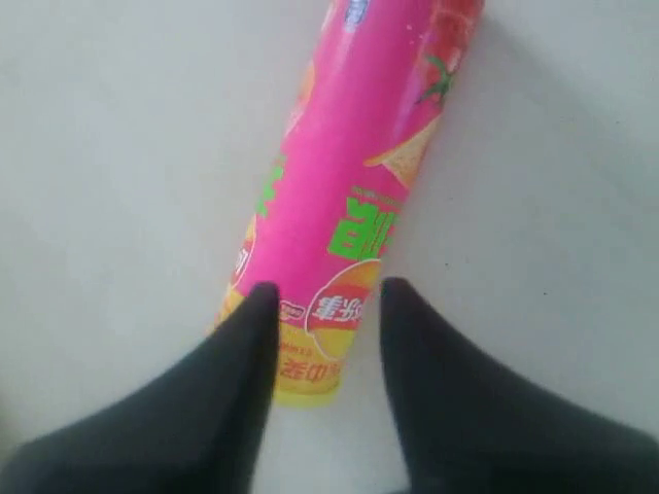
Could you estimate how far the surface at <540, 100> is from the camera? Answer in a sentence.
It's about 9.4 inches away.
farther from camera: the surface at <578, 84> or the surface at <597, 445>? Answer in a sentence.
My answer is the surface at <578, 84>.
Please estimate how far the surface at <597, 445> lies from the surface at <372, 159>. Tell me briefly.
Just about 5.6 inches.
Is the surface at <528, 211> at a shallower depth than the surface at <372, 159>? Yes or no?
no
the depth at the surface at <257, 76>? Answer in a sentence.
I'd say 10.6 inches.
